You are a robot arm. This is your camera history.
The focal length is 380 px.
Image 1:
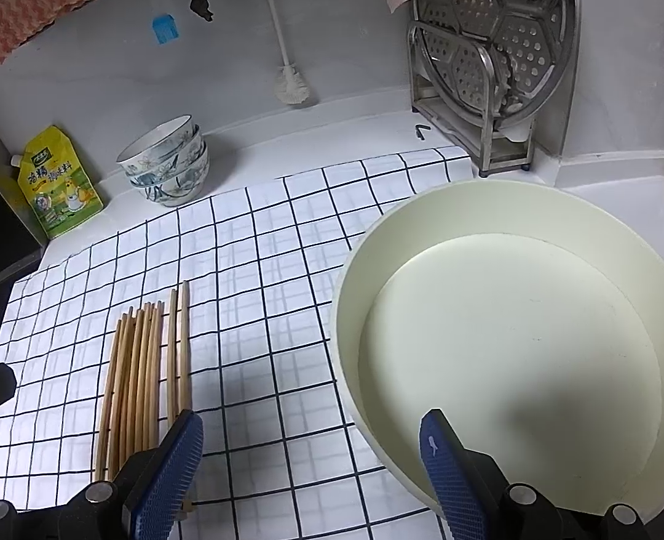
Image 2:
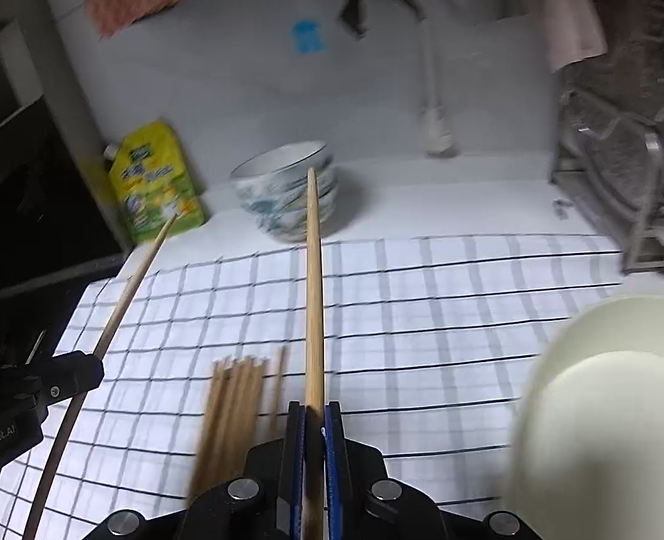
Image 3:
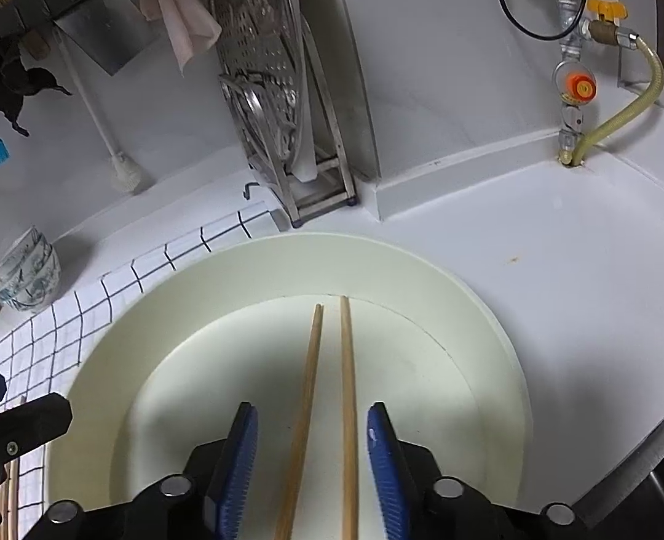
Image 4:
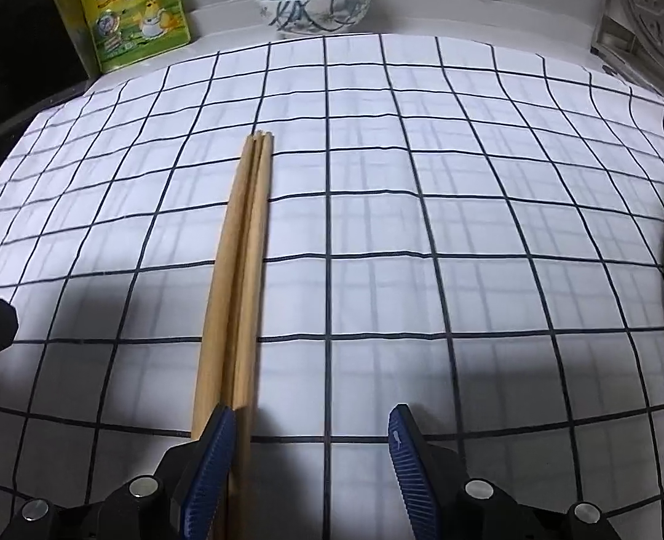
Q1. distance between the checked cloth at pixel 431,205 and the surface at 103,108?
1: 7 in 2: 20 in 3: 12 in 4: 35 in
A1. 3

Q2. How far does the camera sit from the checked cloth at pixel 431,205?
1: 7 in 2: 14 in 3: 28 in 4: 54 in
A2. 1

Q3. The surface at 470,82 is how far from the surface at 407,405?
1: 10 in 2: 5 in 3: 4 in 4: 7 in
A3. 1

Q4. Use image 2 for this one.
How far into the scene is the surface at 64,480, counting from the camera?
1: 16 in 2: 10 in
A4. 2

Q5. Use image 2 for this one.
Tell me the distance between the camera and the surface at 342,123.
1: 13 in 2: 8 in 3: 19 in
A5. 3

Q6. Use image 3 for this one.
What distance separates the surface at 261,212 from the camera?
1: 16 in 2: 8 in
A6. 1

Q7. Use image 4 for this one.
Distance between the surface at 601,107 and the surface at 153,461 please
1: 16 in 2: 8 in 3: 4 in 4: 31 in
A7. 1

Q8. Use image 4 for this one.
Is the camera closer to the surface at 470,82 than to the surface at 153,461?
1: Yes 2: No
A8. 2

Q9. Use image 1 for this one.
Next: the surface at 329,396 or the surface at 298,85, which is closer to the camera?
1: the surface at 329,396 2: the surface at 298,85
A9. 1

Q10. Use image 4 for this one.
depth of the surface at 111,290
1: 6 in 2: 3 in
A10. 1

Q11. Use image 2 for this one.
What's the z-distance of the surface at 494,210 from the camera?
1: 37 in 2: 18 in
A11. 2

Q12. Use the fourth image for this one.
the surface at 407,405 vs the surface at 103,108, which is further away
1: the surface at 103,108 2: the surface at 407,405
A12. 1

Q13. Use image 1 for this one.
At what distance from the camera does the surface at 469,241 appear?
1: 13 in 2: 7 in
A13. 1

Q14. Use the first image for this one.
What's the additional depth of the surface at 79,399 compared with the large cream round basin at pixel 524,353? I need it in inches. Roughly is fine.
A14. 2 in

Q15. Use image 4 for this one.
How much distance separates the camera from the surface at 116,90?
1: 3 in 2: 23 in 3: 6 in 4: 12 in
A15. 4

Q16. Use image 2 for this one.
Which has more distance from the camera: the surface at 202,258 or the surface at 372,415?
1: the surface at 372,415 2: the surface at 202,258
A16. 2

